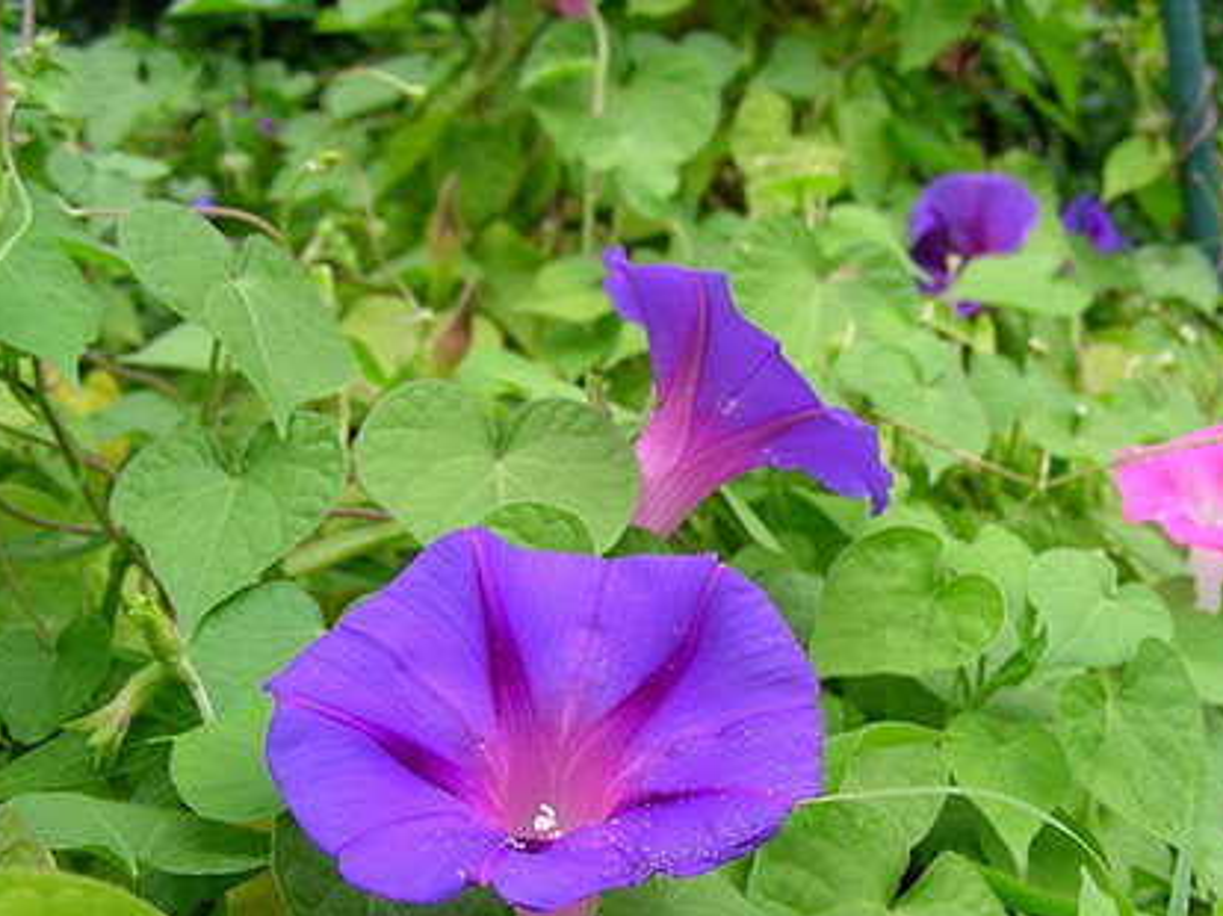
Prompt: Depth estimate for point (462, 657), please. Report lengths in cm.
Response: 34.4 centimeters

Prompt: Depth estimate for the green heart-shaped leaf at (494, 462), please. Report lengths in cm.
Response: 40.9 centimeters

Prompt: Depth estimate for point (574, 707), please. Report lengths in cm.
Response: 35.4 centimeters

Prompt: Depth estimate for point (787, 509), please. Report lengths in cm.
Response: 50.3 centimeters

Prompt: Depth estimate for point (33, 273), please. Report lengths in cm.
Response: 40.2 centimeters

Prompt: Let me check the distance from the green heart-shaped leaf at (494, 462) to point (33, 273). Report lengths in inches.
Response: 3.4 inches

